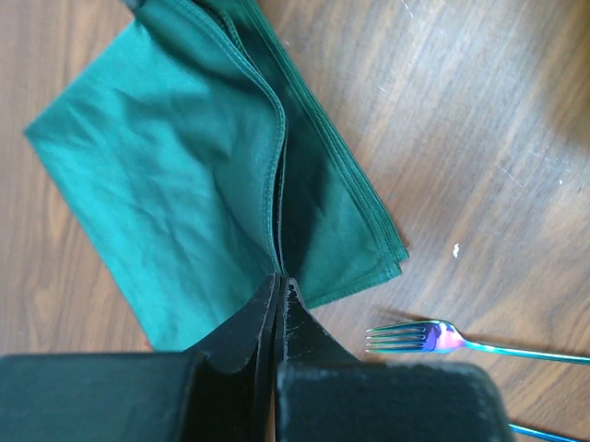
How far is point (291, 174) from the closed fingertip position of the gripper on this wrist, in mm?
114

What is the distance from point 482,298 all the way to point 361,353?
9.4 cm

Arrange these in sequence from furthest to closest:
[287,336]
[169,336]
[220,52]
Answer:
[169,336], [220,52], [287,336]

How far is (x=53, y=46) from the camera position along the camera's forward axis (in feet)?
0.938

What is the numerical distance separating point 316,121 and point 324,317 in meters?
0.142

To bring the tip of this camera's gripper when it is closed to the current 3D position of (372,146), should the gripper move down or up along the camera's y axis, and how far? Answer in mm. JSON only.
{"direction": "up", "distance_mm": 73}

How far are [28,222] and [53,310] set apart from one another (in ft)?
0.318

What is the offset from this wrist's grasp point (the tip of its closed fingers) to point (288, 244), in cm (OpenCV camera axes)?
(-0.1, -1.0, 11.0)

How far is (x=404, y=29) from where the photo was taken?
0.666ft

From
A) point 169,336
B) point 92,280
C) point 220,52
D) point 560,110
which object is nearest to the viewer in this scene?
point 560,110

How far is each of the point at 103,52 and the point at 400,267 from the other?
0.266 metres

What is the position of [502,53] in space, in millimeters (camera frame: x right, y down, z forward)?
(108, -91, 191)

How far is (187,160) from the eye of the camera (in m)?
0.267

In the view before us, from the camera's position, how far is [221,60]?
232 mm

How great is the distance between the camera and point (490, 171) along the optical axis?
0.681 feet

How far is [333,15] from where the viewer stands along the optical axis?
0.213 m

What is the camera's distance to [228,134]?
250 mm

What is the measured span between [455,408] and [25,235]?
1.441 feet

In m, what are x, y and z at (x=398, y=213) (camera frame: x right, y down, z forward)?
(0.063, -0.007, 0.232)

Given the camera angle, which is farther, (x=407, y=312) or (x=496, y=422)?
(x=407, y=312)

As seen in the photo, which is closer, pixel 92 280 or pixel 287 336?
pixel 287 336

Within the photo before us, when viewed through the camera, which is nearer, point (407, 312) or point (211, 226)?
point (407, 312)

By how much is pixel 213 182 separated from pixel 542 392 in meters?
0.265

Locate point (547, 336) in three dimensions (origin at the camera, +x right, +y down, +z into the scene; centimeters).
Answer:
(15.4, 7.0, 22.2)

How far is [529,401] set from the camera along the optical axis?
0.236 m

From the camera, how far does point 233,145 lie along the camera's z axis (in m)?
0.250

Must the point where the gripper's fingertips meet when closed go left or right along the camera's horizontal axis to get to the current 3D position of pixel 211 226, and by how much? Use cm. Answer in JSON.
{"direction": "left", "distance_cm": 6.1}
